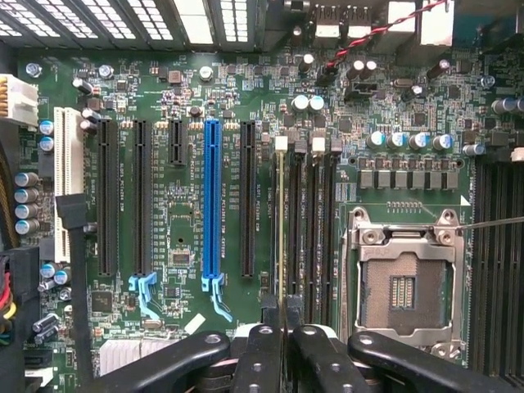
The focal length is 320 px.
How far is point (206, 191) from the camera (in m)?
0.186
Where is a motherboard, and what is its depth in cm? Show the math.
Location: (242, 179)
Endpoints: (19, 221), (471, 215)
Span in pixels = sqrt((471 - 19)^2 + (221 - 215)^2) = 452 px
True span ≈ 27.1 cm
Distance from the camera = focal length * true span / span in pixels = 320 * 27.1 / 452 = 19.2 cm
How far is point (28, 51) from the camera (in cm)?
18.8
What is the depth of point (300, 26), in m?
0.184
